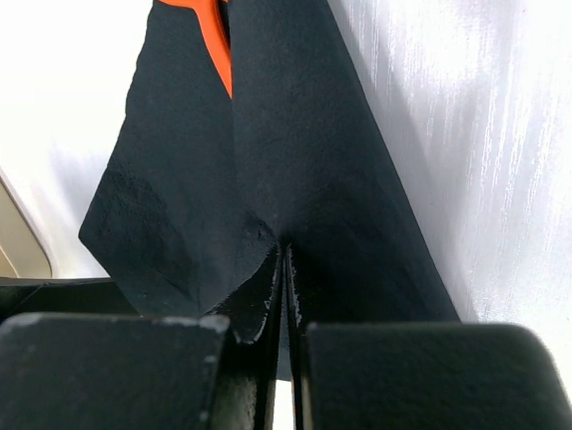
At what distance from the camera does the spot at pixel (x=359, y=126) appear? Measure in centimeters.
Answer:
Approximately 11.0 centimeters
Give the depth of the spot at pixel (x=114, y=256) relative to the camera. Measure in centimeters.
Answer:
Approximately 20.0 centimeters
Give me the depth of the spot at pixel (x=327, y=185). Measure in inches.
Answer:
Approximately 4.7 inches
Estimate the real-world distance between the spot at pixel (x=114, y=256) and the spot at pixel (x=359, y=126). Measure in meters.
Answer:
Approximately 0.148 meters
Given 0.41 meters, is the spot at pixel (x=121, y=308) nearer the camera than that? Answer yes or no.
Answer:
Yes
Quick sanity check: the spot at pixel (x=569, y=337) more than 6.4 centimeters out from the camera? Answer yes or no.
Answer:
Yes
